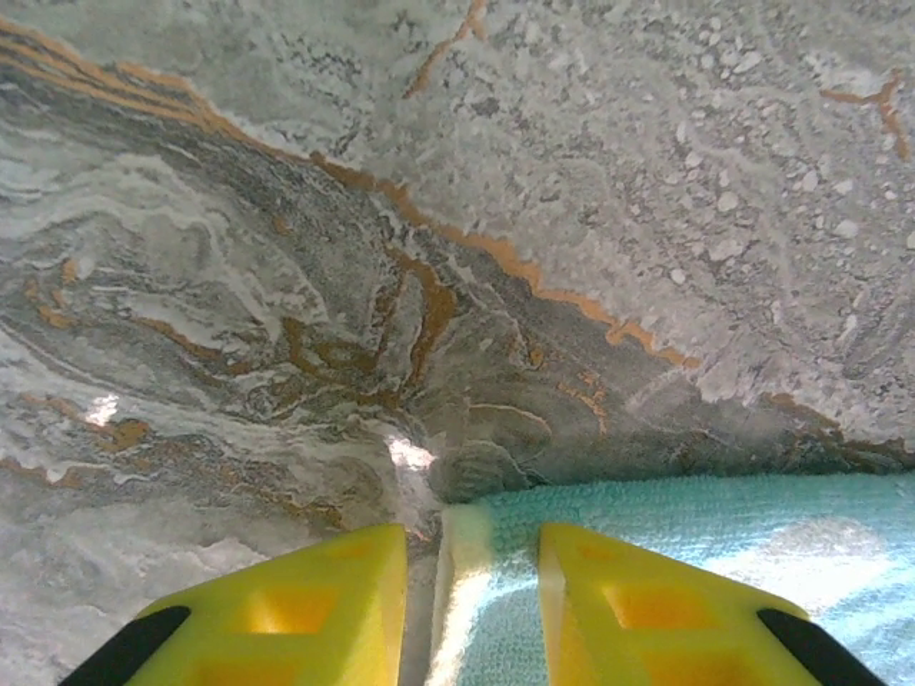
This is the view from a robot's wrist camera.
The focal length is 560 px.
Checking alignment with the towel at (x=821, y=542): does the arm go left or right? Right, I think.
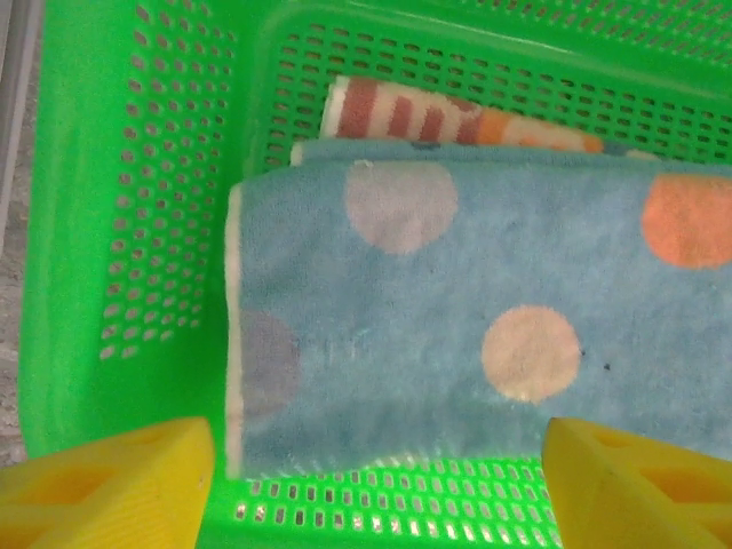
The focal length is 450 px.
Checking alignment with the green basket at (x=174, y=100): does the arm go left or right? Left, I think.
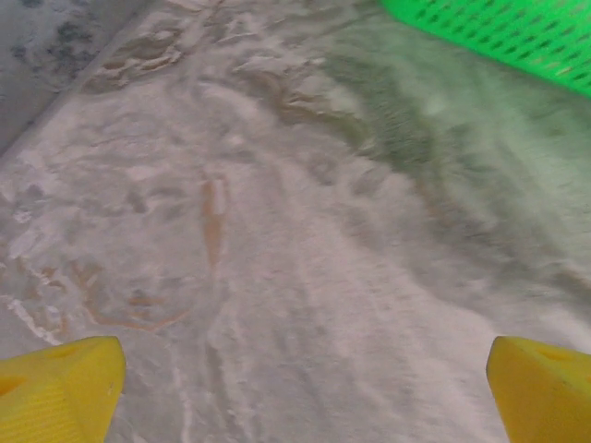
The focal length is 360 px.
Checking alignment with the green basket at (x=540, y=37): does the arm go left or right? Right, I think.
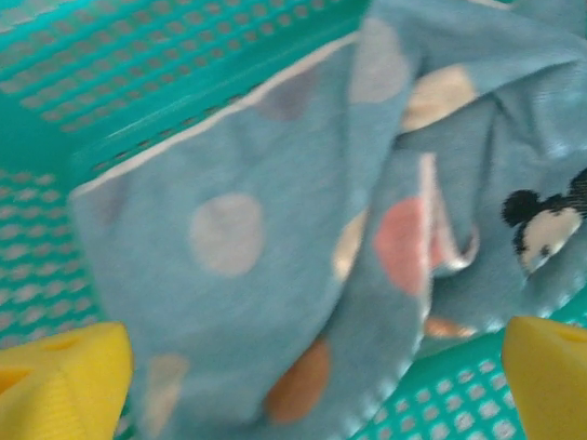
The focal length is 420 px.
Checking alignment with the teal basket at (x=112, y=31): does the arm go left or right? Left, I think.
